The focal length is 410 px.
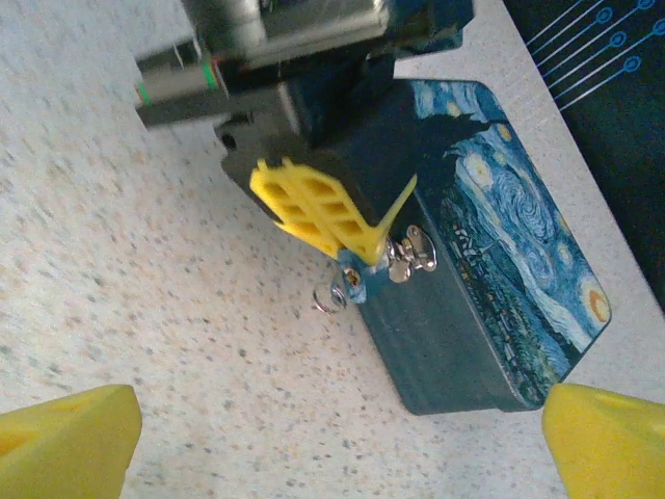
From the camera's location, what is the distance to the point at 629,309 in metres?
0.44

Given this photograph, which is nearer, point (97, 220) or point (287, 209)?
point (287, 209)

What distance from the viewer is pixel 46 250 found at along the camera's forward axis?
6.50 inches

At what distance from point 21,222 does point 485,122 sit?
0.807ft

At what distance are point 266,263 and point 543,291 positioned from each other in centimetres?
14.9

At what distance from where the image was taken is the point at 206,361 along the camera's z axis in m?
0.18

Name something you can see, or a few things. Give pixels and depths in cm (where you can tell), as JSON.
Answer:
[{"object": "tiny silvery padlock", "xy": [413, 255], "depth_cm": 19.4}, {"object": "bluish key", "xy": [353, 283], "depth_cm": 16.9}, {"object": "thin wire ring", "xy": [327, 300]}]

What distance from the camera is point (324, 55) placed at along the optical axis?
0.12 m

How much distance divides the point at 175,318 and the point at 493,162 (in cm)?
19.1

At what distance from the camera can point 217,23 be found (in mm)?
106

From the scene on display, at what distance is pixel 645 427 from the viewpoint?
6.9cm

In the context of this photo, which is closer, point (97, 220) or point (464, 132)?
point (97, 220)

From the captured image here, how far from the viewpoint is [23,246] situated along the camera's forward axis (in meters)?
0.16

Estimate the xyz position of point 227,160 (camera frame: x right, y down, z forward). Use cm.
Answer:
(-3.7, -3.2, 13.9)

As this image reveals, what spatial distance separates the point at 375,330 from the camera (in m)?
0.23

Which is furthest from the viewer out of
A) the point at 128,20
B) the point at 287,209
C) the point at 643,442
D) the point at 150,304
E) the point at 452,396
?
the point at 128,20

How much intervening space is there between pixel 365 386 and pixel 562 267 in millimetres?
133

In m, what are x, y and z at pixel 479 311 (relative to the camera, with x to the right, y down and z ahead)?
(0.065, 0.026, 0.183)
